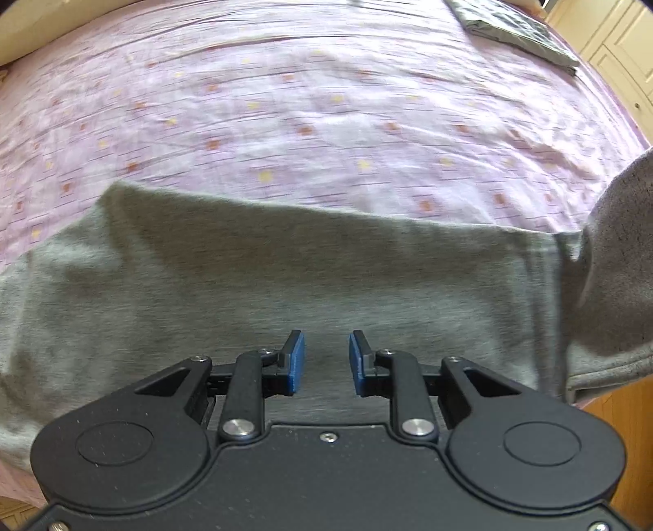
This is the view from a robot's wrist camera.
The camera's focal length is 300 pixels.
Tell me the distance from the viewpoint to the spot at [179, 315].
Around 18.2 cm.
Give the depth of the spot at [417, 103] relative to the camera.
Around 27.7 cm.
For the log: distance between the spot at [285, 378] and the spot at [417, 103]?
Around 29.5 cm.
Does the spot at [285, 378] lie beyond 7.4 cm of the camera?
Yes.
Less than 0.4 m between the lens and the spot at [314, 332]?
Yes.
